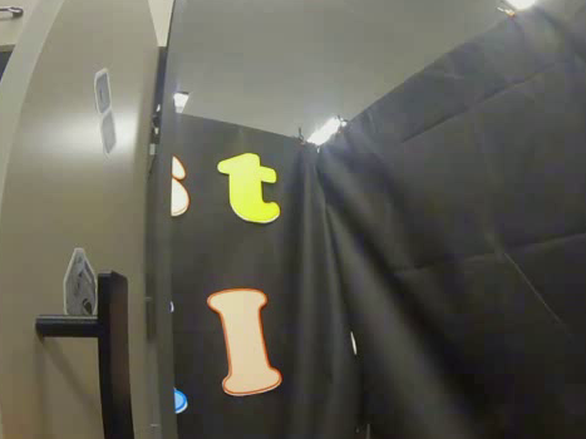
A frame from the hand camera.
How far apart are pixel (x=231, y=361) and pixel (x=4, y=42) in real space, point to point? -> 815 mm
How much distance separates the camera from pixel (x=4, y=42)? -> 360 mm
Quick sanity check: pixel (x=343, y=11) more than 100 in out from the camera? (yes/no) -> no
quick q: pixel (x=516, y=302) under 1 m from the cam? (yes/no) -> yes
